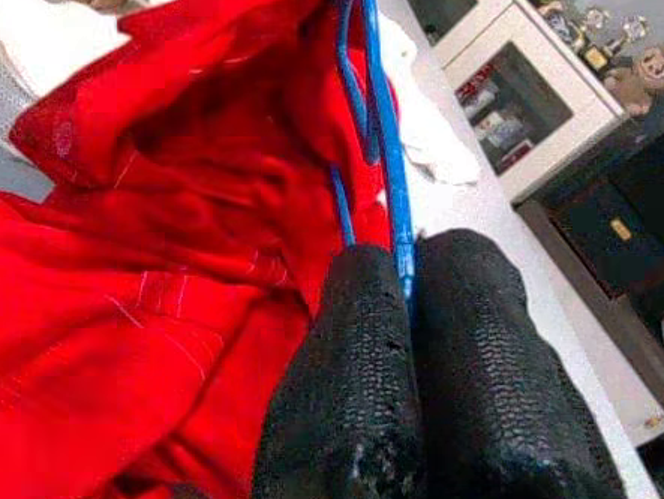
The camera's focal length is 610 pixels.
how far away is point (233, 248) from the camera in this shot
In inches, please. Around 9.3 inches.
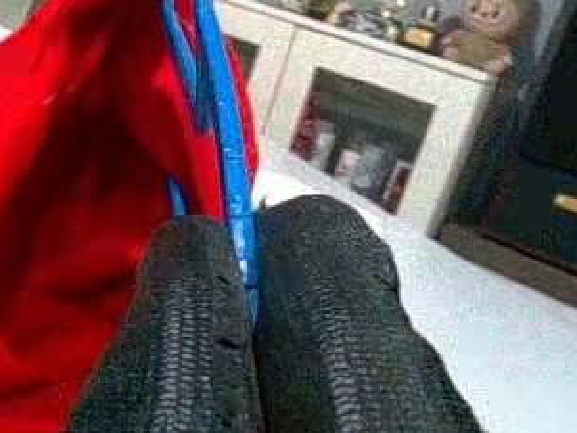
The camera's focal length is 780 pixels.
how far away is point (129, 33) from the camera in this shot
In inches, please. Around 7.8 inches.
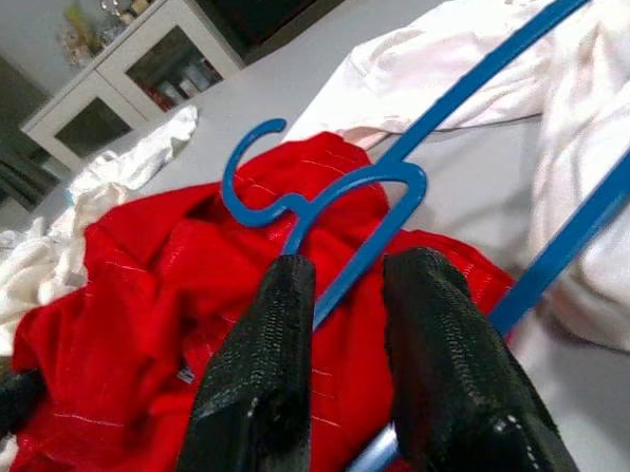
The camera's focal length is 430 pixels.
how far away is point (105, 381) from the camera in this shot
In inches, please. Around 7.9 inches.
